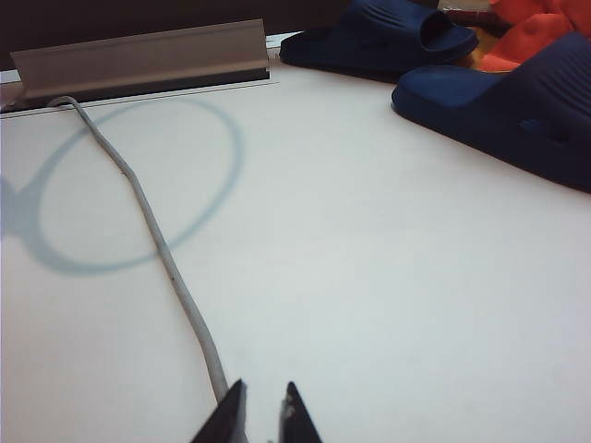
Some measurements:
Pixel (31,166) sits 43.5 centimeters from the camera.
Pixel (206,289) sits 27.0 centimeters from the camera.
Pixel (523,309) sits 23.3 centimeters from the camera.
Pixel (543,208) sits 30.0 centimeters from the camera.
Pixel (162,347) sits 23.8 centimeters from the camera.
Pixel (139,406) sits 21.0 centimeters from the camera.
